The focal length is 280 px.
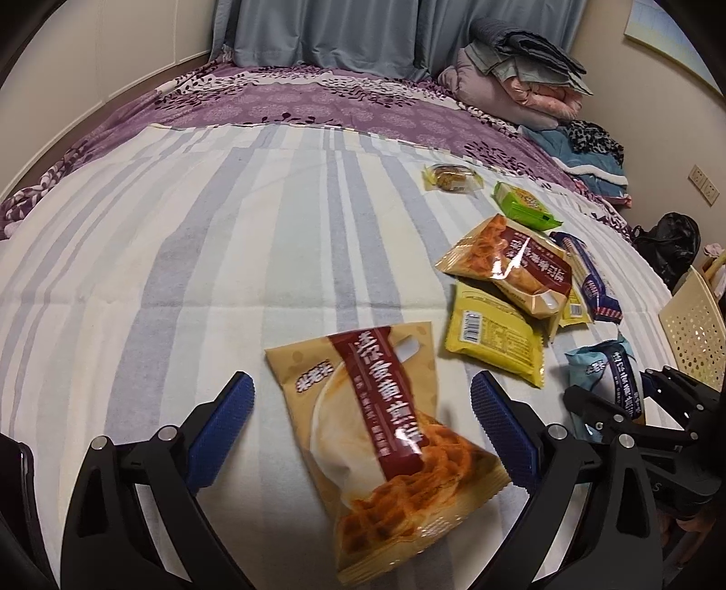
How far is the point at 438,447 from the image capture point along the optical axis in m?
0.084

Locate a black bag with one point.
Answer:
(672, 241)

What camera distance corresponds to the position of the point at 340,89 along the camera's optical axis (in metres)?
0.736

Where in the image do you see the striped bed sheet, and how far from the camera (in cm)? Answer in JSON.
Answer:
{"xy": [182, 272], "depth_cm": 15.1}

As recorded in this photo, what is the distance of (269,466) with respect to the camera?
100 mm

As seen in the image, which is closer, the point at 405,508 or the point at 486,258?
the point at 405,508

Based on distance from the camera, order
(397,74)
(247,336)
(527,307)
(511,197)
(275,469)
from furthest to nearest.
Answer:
(397,74) > (511,197) > (527,307) > (247,336) > (275,469)

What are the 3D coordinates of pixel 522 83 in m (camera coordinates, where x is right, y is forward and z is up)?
(0.723, 0.798, 0.949)

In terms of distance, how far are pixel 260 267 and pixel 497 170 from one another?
64.5 cm

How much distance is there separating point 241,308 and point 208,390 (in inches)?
1.95

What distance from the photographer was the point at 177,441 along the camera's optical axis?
0.061 metres

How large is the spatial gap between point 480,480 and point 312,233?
7.06 inches

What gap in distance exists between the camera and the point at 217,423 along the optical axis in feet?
0.257

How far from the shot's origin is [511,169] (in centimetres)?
62.5

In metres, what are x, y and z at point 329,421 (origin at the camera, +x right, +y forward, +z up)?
(-0.011, 0.097, -0.047)

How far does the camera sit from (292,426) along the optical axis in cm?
11.4

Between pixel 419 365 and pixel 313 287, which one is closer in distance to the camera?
pixel 419 365

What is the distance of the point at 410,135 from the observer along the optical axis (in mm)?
575

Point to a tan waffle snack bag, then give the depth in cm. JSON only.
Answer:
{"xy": [386, 436], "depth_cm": 8.7}

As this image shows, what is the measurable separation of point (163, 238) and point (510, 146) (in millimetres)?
1035
